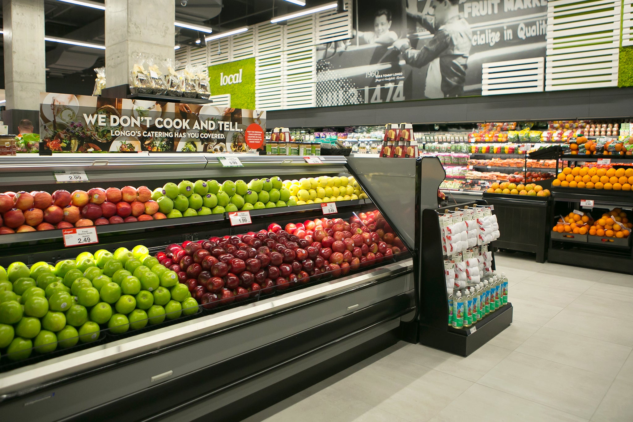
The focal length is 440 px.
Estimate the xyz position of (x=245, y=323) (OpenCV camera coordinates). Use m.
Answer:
(-0.37, 0.59, 2.28)

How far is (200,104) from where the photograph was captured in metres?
3.65

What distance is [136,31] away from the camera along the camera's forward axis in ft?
16.2

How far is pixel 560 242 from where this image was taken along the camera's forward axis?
6.40m

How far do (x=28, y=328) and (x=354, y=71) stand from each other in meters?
9.25

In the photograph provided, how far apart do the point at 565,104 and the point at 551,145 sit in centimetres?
69

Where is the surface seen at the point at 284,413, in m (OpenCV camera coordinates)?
(-0.18, 1.15, 2.48)

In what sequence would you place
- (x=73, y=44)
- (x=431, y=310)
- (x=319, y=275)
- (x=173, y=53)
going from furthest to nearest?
1. (x=73, y=44)
2. (x=173, y=53)
3. (x=431, y=310)
4. (x=319, y=275)

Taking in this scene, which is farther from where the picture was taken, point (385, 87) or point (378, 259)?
point (385, 87)

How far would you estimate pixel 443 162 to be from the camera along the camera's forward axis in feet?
28.8

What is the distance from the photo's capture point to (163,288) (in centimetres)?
217

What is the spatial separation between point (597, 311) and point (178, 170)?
13.4ft

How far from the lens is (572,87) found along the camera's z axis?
7094mm

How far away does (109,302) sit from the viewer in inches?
78.0

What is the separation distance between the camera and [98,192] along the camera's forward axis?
2.33 m

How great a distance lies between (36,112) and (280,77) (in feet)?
18.4

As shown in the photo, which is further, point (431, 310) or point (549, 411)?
point (431, 310)

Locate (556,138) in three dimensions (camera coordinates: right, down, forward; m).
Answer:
(4.09, -1.24, 7.41)

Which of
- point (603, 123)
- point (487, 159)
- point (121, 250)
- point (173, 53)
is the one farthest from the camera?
point (487, 159)

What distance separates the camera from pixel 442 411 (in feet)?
8.26

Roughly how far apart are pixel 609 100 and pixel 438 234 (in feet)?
17.9

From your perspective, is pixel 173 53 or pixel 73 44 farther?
pixel 73 44

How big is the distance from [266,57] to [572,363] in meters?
10.6
